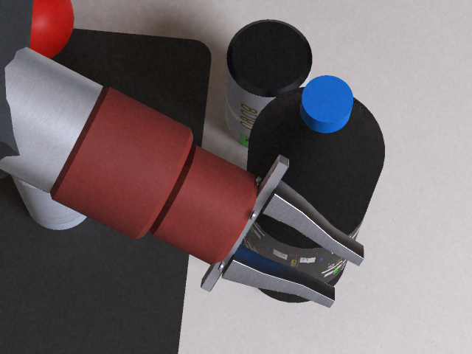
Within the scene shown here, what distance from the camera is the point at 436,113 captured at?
40.02 inches

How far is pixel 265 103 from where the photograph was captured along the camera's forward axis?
0.90 meters

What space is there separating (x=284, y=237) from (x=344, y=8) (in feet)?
1.05

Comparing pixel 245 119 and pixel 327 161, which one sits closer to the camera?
pixel 327 161

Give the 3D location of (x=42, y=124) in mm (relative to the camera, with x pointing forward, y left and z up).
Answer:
(555, 92, 25)

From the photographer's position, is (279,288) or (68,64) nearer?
(279,288)

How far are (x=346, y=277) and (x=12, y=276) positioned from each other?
0.896ft

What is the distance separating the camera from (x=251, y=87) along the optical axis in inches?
35.02

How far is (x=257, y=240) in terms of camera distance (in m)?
0.85

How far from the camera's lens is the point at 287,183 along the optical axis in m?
0.73

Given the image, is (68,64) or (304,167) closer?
(304,167)

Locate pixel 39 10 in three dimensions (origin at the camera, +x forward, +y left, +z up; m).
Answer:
(0.966, 0.162, 0.137)

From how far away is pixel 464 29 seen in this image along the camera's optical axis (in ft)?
3.43

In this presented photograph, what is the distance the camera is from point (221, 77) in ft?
3.36

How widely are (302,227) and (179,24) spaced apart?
0.49 metres

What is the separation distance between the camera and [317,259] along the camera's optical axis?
0.84 m

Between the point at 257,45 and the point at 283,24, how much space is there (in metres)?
0.03
